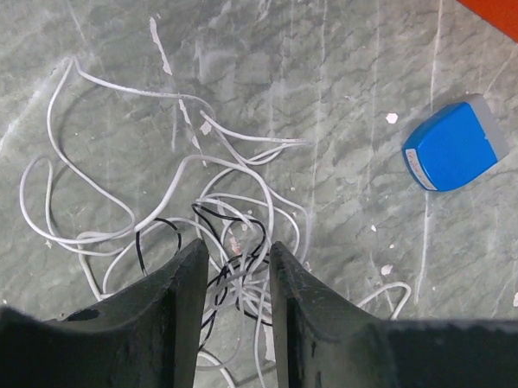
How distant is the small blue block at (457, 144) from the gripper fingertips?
14.9 centimetres
